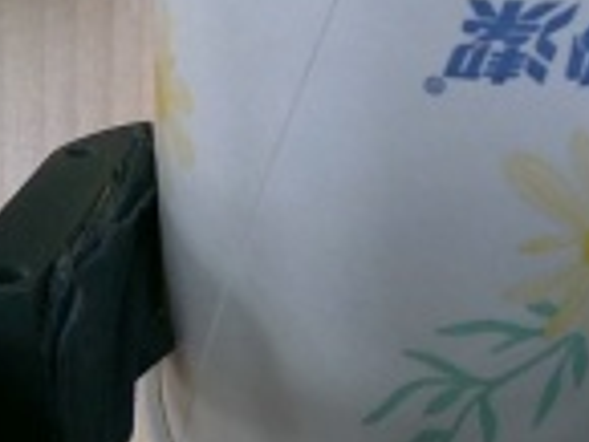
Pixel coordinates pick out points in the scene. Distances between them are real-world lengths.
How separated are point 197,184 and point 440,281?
0.077 feet

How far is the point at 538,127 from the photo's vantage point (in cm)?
6.1

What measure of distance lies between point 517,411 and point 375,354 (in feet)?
0.043

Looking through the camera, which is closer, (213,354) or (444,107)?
(444,107)

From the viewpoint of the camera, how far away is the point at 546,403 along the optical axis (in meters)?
0.073

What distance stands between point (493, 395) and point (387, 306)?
0.040ft

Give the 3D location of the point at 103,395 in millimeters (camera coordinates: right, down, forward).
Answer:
(-17, 16, 81)

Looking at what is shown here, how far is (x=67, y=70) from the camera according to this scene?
0.171 metres

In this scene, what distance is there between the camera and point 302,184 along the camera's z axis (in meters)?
0.068

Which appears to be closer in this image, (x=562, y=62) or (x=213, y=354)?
(x=562, y=62)

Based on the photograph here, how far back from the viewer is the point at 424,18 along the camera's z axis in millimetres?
59

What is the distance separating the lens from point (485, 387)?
0.072m

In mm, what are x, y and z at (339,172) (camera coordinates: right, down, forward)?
(3, -4, 66)

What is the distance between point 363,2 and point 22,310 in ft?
0.113

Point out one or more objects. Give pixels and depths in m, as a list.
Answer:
- paper cup (473, 95): 0.061 m

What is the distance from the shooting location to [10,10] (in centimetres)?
17.1

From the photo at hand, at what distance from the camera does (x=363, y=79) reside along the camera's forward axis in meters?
0.062
